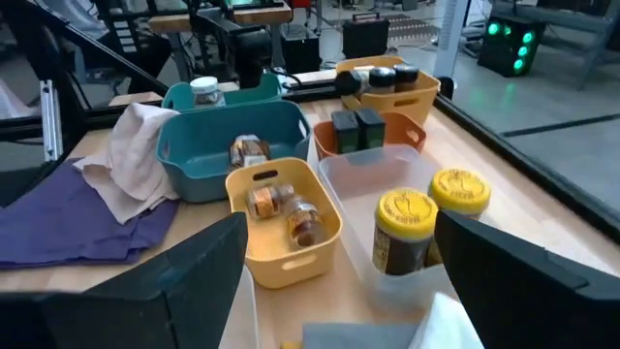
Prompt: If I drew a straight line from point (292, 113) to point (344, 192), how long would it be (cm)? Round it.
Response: 17 centimeters

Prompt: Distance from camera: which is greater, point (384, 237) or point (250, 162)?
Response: point (250, 162)

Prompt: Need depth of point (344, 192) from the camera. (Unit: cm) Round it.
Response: 43 centimeters

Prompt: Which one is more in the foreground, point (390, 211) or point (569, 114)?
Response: point (390, 211)

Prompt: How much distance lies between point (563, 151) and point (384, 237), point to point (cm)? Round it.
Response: 238 centimeters

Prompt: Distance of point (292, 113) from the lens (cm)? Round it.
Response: 51 centimeters

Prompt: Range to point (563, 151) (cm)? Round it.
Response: 202 centimeters

